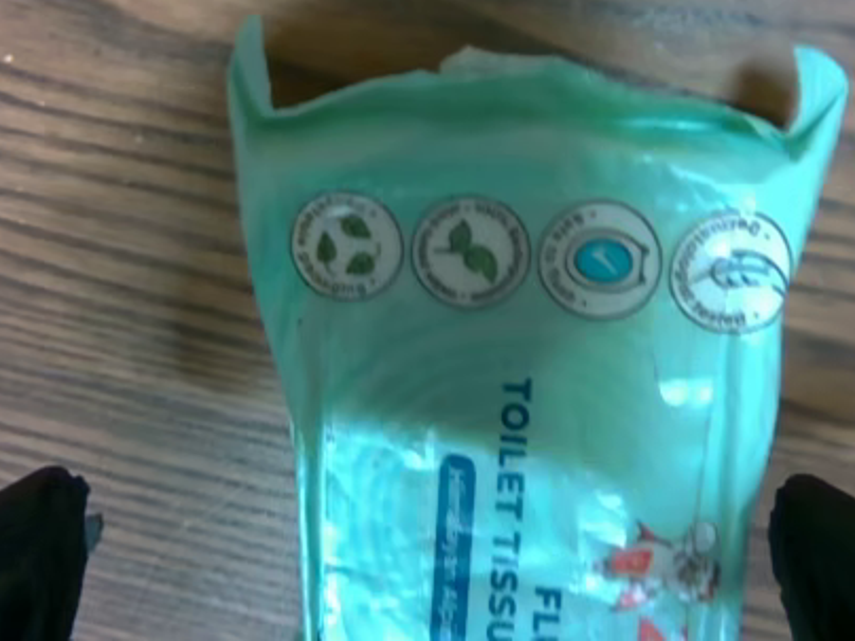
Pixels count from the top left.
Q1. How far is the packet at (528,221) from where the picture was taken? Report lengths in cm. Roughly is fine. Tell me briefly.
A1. Looks like 8 centimeters.

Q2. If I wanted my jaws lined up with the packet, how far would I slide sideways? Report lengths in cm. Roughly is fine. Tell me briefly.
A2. Roughly 1 centimeter right.

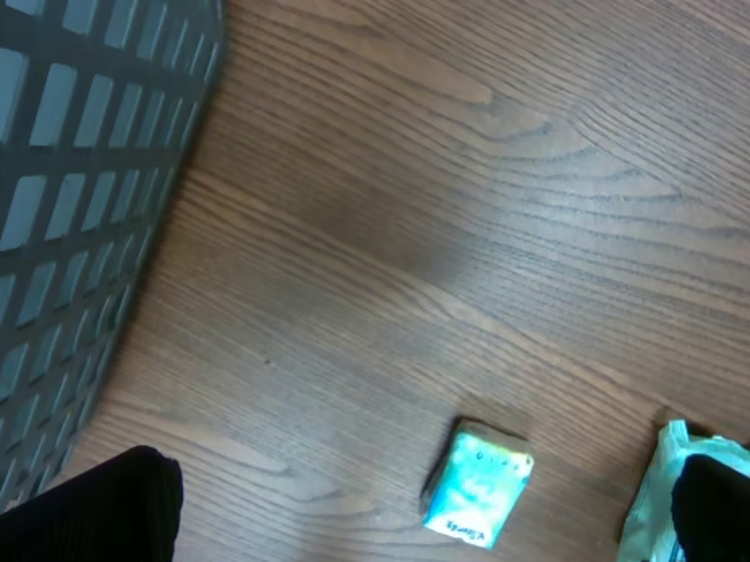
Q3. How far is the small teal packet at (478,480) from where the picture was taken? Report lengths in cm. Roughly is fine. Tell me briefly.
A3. Looks like 34 centimeters.

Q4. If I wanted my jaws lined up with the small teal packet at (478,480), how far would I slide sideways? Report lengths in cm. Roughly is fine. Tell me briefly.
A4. Roughly 4 centimeters right.

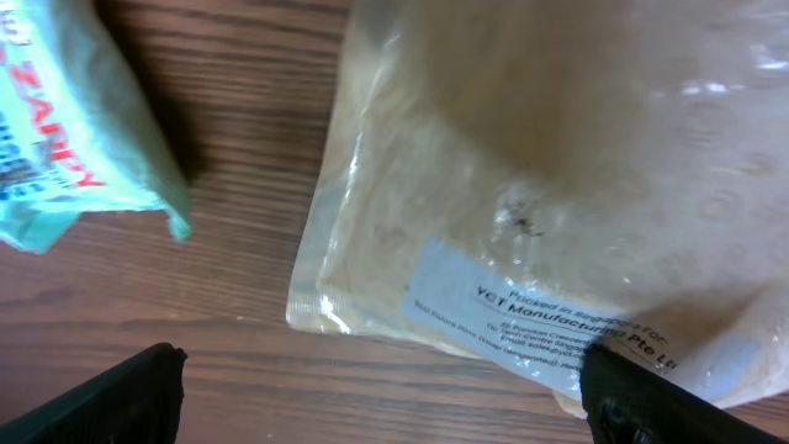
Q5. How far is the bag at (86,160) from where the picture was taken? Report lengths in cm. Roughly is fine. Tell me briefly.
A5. Looks like 10 centimeters.

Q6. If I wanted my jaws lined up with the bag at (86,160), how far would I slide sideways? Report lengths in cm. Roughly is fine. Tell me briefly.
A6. Roughly 7 centimeters left.

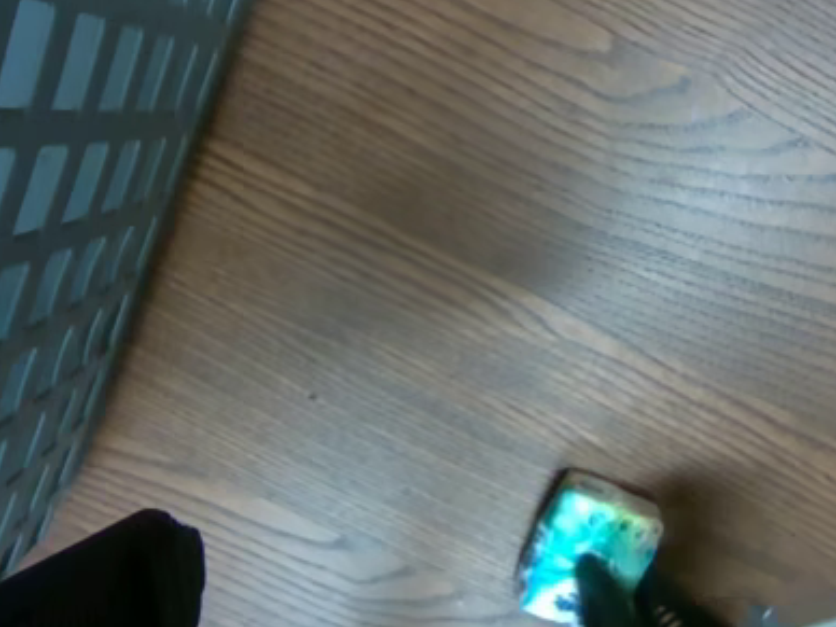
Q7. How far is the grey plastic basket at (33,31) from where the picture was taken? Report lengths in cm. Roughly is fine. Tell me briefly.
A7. Looks like 16 centimeters.

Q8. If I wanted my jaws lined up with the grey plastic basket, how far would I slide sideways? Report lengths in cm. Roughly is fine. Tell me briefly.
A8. Roughly 11 centimeters left.

